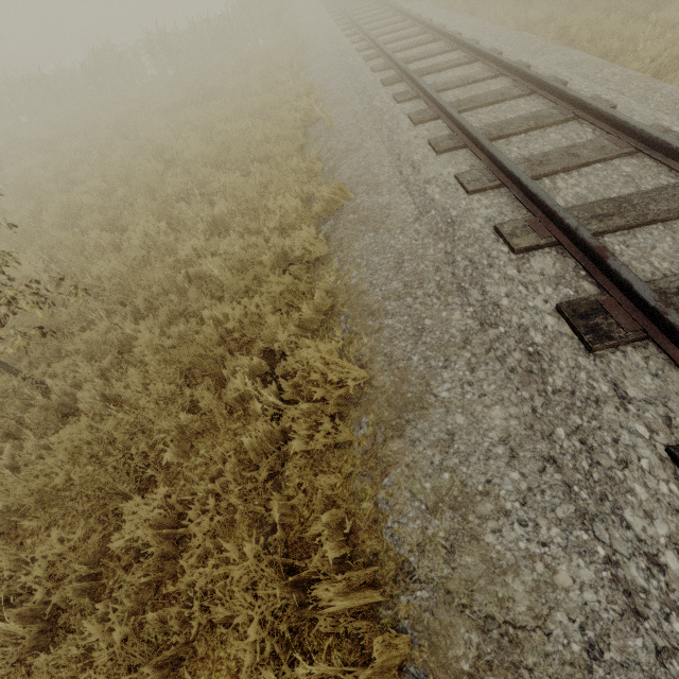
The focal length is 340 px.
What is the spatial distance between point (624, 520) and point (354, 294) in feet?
9.22

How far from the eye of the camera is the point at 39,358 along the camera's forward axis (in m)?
4.41

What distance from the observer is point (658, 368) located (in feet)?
7.64

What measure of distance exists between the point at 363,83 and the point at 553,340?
807cm

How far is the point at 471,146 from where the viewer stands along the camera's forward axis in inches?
184

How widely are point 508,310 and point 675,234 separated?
171cm

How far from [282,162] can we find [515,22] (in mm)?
8296

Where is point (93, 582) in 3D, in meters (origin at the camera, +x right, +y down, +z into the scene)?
(-1.95, 1.93, 2.69)

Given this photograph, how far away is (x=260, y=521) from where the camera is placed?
286 cm

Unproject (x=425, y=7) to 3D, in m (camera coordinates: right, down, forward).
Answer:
(3.21, -12.30, 12.59)

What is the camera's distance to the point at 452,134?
507cm

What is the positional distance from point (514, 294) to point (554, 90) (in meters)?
4.30

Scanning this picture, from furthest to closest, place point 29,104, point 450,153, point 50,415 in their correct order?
1. point 29,104
2. point 450,153
3. point 50,415

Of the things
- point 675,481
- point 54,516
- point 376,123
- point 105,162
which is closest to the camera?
point 675,481

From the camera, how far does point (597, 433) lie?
2.17 m

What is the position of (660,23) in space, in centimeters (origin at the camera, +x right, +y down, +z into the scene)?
(681, -670, 720)

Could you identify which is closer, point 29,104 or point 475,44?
point 475,44

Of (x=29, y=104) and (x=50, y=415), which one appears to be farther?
(x=29, y=104)

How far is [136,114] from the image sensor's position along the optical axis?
12.0 m

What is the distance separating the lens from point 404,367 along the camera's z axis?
2.93 metres

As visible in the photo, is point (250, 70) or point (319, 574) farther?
point (250, 70)
